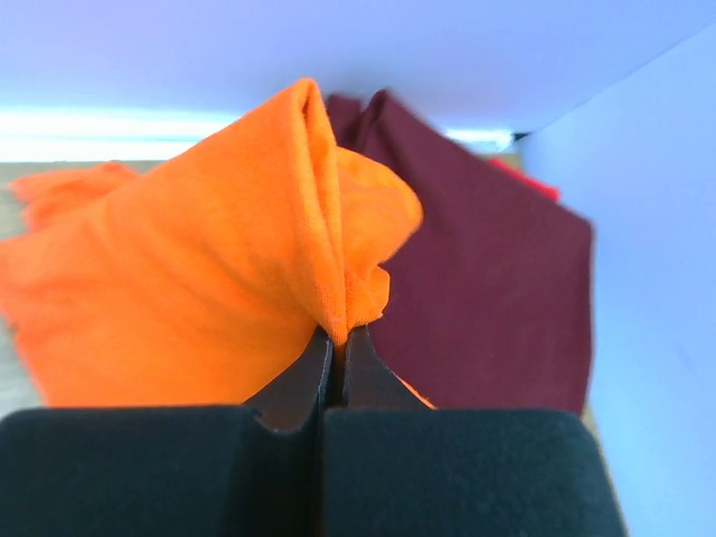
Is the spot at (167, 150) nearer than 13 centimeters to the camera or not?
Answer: nope
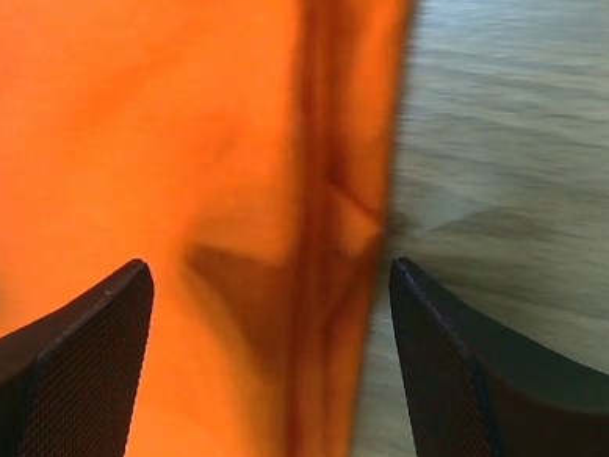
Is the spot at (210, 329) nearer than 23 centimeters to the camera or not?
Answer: yep
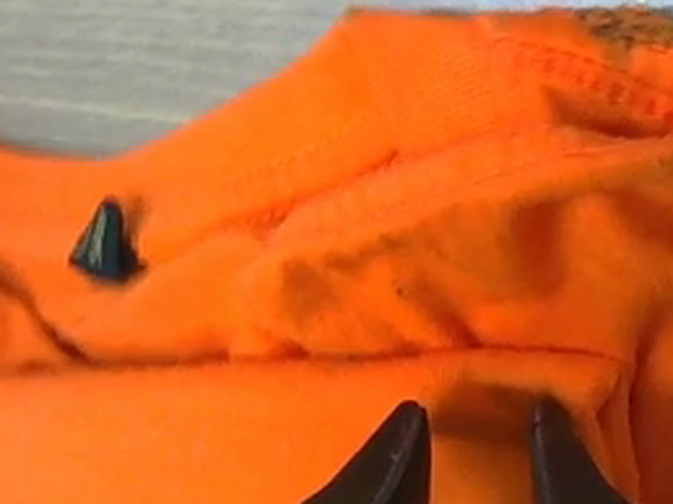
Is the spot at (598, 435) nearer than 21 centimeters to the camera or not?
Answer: yep
